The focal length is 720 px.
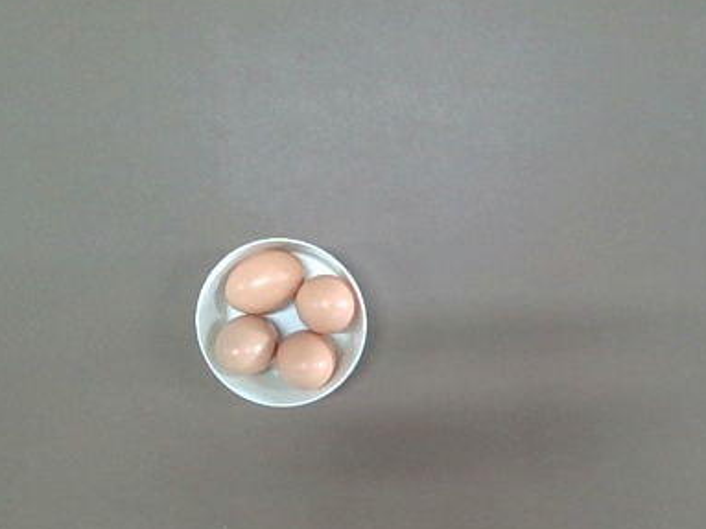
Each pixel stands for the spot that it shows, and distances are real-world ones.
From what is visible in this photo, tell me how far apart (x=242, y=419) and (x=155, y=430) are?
69 mm

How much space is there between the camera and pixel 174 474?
0.565 metres

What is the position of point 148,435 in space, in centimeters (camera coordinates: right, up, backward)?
(-15.9, -13.5, -56.4)

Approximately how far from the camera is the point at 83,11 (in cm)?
53.9

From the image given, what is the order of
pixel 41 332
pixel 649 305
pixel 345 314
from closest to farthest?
pixel 345 314
pixel 649 305
pixel 41 332

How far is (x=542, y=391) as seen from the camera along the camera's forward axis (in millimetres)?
539

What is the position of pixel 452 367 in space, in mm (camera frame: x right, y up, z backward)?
(77, -80, -542)

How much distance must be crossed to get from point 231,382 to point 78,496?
0.177m

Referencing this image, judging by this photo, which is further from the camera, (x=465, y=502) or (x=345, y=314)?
(x=465, y=502)

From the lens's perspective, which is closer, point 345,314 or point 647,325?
point 345,314

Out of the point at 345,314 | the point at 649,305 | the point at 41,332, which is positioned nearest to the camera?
the point at 345,314

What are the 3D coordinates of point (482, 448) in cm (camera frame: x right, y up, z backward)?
(10.1, -14.5, -54.6)

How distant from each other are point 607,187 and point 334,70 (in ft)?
0.717

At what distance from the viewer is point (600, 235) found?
1.726 ft

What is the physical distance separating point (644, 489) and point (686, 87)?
310 mm

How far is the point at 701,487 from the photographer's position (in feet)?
1.760

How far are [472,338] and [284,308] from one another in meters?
0.144

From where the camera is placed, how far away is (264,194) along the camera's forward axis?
541 mm

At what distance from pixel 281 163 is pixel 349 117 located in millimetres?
61

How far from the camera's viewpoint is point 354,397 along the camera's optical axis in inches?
21.63

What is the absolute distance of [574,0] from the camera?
51.3cm

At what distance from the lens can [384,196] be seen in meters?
0.535
